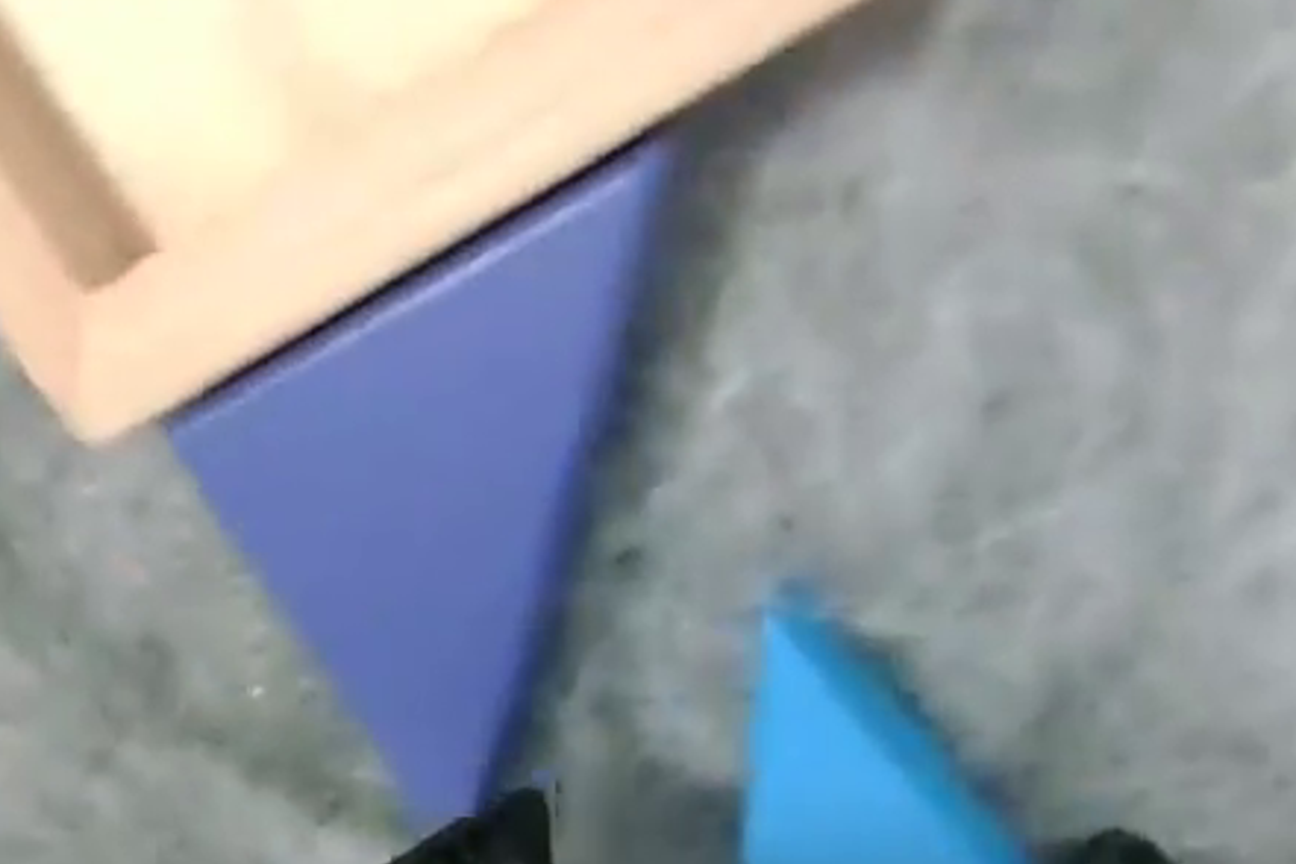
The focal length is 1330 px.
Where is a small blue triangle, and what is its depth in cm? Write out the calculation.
Location: (859, 821)
Opposite edges: (740, 808), (1007, 815)
Span in pixels = √((1007 - 740)² + (815 - 808)²) = 267 px
Actual span ≈ 2.5 cm
Distance from the camera = focal length · actual span / span in pixels = 1330 · 2.5 / 267 = 12.5 cm
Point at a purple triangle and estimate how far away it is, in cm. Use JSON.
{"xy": [445, 486], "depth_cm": 11.0}
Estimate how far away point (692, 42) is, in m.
0.087
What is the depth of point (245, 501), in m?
0.114
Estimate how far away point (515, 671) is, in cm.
11.9
